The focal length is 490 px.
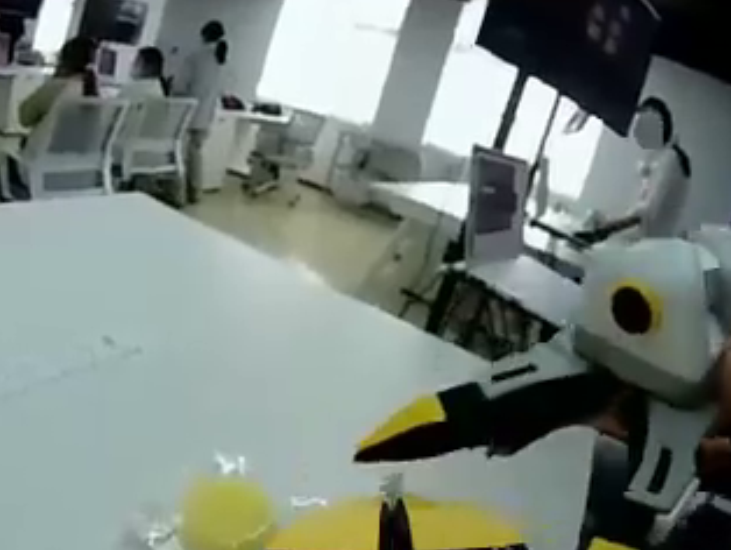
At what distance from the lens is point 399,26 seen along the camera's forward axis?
4.860m

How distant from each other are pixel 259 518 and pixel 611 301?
0.315m

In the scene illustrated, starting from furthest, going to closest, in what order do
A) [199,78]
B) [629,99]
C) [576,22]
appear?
[199,78] > [629,99] > [576,22]

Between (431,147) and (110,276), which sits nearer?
(110,276)

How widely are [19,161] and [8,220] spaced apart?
1.660 meters

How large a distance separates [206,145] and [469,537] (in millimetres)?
4362

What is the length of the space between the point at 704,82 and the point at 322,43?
411.5cm

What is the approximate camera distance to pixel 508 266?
1.075 m

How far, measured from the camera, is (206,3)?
576.5cm

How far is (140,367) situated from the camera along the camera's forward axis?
1.828 feet

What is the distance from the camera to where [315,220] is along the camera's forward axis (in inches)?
176.67

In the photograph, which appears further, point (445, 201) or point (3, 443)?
point (445, 201)

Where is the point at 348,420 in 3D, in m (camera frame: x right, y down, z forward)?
(-0.022, 0.179, 0.588)

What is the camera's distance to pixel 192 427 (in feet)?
1.613

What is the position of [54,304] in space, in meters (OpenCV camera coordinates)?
(-0.451, 0.043, 0.611)

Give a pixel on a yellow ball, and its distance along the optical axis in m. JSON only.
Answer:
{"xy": [226, 518], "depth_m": 0.351}

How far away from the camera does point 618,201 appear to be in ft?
13.591

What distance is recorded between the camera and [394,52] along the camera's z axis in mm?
4931
